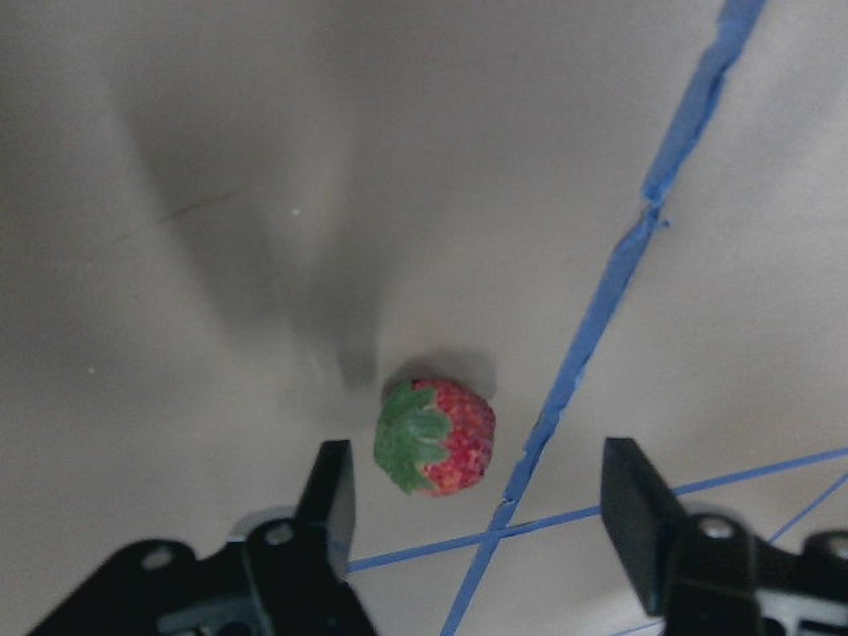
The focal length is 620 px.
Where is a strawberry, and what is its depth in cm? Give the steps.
Pixel: (433, 437)
Edge pixels: (378, 428), (492, 445)
Apparent size = sqrt((492 - 378)^2 + (445 - 428)^2) = 115 px
Real size: about 3.1 cm
Distance from the camera = focal length * real size / apparent size = 620 * 3.1 / 115 = 16.7 cm
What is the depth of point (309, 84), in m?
0.106
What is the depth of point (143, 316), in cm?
13.0
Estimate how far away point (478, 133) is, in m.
0.123
